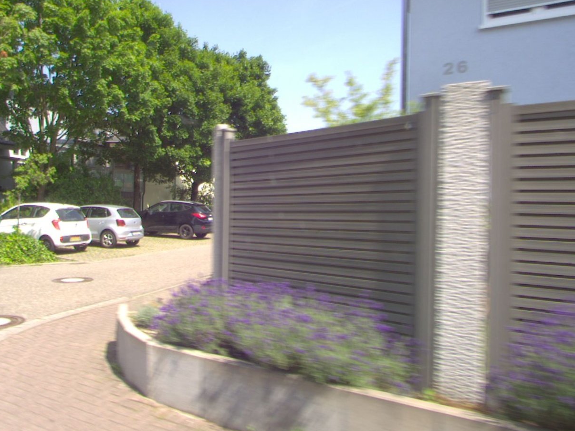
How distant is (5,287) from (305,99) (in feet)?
21.6

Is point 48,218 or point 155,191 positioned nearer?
point 48,218

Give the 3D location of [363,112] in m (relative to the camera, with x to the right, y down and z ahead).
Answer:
(0.65, -0.86, 4.12)

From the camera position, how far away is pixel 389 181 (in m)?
3.31

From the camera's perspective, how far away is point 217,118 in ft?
79.6

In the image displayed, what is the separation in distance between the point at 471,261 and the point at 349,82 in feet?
6.79

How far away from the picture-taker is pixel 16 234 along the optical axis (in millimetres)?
11372

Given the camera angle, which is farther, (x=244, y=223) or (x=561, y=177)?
(x=244, y=223)

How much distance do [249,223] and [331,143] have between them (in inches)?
42.2

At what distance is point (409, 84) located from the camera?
25.2 ft

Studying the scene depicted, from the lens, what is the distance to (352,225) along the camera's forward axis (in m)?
3.52

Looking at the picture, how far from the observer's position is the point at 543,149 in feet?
9.41

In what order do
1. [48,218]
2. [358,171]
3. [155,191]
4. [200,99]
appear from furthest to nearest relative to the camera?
[155,191] → [200,99] → [48,218] → [358,171]

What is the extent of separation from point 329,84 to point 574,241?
246cm

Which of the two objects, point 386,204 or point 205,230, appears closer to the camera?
point 386,204

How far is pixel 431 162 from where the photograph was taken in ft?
10.2

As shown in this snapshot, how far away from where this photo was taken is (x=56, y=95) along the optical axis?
1645 centimetres

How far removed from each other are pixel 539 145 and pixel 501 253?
2.08ft

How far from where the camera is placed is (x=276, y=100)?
30.1m

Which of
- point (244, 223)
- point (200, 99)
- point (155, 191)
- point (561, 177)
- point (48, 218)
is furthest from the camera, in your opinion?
point (155, 191)

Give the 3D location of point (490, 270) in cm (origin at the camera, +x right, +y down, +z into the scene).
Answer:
(118, 31, 294)

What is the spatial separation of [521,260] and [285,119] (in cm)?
2909

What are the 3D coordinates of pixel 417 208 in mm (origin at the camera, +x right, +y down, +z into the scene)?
(841, -48, 3185)
